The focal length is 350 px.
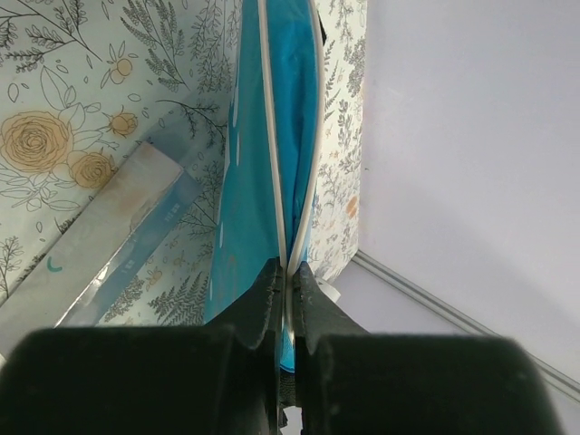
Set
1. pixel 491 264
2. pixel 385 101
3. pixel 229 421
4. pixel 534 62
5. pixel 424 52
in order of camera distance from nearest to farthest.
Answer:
1. pixel 229 421
2. pixel 534 62
3. pixel 424 52
4. pixel 385 101
5. pixel 491 264

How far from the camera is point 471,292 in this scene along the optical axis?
75.9 centimetres

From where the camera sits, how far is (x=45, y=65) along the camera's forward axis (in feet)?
0.638

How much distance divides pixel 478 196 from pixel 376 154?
0.591 feet

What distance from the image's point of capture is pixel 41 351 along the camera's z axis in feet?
0.109

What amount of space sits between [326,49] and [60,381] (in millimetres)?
421

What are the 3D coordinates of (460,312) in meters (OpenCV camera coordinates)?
(0.415, 0.224, 0.859)

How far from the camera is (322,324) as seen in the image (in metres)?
0.079

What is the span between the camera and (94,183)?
253mm

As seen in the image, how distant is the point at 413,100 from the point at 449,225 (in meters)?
0.260

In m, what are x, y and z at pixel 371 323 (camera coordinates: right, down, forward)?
(0.205, 0.262, 0.904)

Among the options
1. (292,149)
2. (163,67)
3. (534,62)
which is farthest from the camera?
(534,62)

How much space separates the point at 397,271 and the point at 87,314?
31.39 inches

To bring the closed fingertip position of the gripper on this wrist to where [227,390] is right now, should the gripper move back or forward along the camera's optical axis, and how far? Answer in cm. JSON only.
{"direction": "back", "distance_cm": 11.5}

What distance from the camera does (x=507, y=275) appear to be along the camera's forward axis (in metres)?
0.635

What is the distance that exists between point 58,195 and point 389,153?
497mm

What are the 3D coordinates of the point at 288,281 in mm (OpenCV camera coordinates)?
(-1, 21, 121)

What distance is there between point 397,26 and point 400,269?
24.38 inches

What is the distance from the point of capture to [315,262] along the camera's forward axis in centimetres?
72.2

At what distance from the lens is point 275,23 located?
0.453 ft

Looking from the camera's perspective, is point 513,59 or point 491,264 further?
point 491,264

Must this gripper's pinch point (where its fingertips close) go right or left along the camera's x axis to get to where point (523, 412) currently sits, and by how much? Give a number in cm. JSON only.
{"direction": "right", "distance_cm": 2.2}

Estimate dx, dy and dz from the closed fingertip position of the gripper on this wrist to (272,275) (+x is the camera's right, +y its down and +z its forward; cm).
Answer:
(-0.4, -0.1, -3.0)

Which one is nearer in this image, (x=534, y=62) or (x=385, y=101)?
(x=534, y=62)

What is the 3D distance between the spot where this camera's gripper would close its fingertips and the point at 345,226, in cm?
61.9

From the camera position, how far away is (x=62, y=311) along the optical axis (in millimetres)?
230

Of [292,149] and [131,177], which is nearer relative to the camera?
[292,149]
